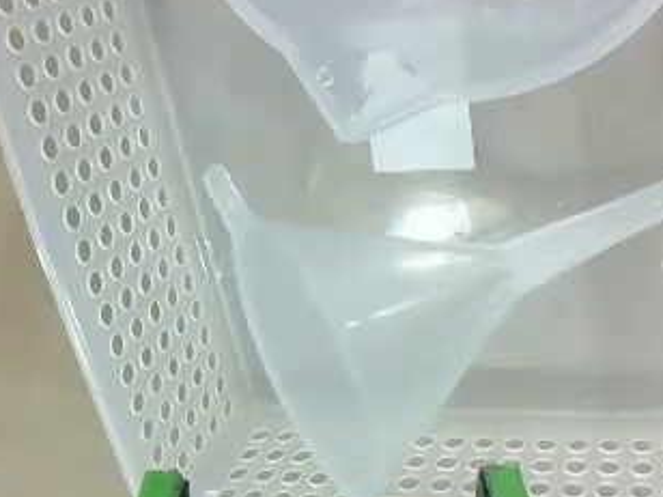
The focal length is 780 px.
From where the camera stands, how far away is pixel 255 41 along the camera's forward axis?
27.1 centimetres

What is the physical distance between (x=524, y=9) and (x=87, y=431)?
295 millimetres

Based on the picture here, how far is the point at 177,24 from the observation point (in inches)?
10.79

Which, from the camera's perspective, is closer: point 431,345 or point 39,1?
point 39,1

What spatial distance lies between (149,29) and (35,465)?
0.267 metres

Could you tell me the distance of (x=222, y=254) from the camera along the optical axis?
12.24 inches

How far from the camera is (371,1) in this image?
0.822 feet

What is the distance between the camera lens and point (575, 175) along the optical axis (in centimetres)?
25.4

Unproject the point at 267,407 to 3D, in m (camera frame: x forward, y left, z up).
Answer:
(0.336, 0.028, -0.070)

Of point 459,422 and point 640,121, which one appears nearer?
point 640,121

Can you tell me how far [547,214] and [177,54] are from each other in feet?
0.477

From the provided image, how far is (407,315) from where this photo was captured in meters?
0.292

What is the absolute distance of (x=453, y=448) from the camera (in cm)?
30.0

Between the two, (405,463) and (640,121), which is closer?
(640,121)

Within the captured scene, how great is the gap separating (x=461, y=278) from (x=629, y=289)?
0.061 m

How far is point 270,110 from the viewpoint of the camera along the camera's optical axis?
27.9 cm

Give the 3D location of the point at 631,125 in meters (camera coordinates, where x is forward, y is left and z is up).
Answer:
(0.241, -0.098, 0.041)

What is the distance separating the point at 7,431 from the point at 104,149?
0.230 metres

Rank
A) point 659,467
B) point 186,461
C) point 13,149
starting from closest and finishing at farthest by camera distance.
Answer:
point 13,149 < point 659,467 < point 186,461

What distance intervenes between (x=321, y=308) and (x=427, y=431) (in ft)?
0.218

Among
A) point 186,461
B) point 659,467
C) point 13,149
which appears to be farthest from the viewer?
point 186,461

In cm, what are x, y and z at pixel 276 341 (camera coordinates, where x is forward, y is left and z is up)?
(31.5, 2.2, -3.8)

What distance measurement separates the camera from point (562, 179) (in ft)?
0.838
